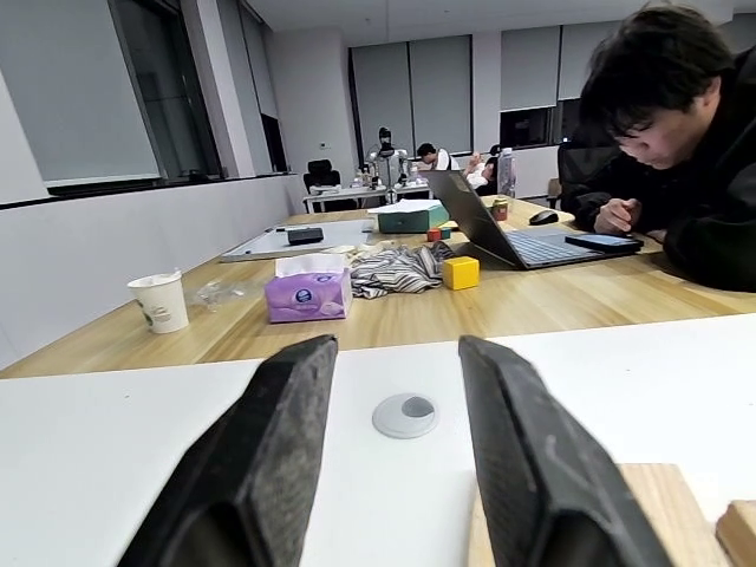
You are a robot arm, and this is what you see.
**What width must the gripper clear to close on the grey disc at (x=405, y=416)? (Unit: inches) No need to be exact.**
2 inches

**camera to the grey disc at (x=405, y=416) distance pls
a. 12 inches
b. 6 inches**
a

